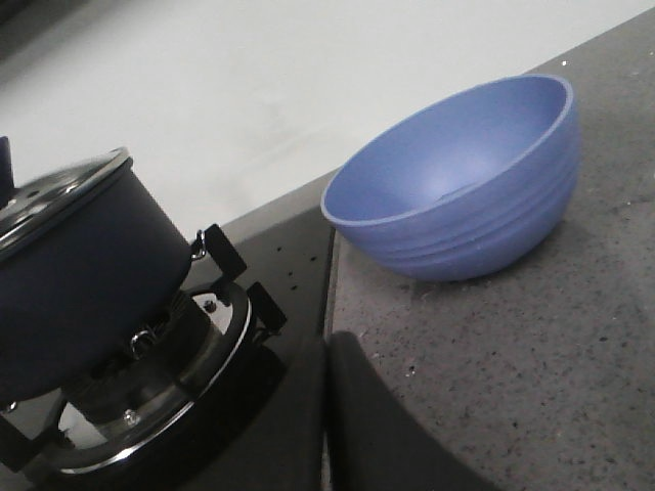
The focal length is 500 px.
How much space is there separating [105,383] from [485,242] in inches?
10.13

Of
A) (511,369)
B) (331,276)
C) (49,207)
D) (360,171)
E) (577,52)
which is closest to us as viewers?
(511,369)

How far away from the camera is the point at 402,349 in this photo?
0.275 meters

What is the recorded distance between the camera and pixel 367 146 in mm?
351

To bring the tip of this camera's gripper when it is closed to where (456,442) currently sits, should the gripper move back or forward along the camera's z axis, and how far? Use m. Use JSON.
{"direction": "forward", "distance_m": 0.094}

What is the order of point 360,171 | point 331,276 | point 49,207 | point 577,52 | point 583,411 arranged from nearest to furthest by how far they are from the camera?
1. point 583,411
2. point 49,207
3. point 360,171
4. point 331,276
5. point 577,52

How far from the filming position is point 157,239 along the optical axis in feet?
1.079

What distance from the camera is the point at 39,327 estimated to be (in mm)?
279

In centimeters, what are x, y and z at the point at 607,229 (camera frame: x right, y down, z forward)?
(14.7, -0.3, 26.9)

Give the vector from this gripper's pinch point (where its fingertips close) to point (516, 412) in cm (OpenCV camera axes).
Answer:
(7.6, 4.2, 9.1)

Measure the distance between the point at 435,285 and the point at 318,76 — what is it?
335 mm

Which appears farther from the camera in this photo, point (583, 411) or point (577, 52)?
point (577, 52)

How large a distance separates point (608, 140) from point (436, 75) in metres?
0.257

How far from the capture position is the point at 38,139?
0.587 metres

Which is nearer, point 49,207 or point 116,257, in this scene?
point 49,207

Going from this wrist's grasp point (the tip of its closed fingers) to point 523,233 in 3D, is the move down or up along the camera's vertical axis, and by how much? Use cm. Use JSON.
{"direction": "up", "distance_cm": 3.2}

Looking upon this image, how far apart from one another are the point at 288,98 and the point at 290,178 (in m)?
0.095

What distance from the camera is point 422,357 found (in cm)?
26.2

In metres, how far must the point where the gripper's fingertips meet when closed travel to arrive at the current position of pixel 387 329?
0.182

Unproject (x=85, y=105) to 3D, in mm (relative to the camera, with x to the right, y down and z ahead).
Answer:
(-278, -146, 571)

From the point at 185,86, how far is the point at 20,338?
361 millimetres

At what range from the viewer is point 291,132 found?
0.586 metres

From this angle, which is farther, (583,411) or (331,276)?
(331,276)

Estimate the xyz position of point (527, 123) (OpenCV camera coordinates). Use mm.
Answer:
(116, -66, 299)

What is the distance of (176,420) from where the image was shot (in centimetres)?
31.3

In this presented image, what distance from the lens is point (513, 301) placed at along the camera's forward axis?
261mm

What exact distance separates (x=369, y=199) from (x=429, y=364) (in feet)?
0.394
